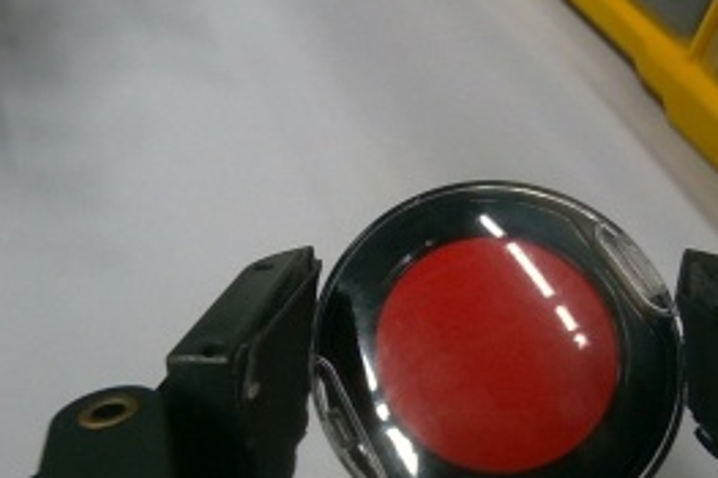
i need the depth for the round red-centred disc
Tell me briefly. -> Close to 3.1 inches.
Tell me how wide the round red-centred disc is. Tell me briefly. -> That'd be about 1.3 inches.
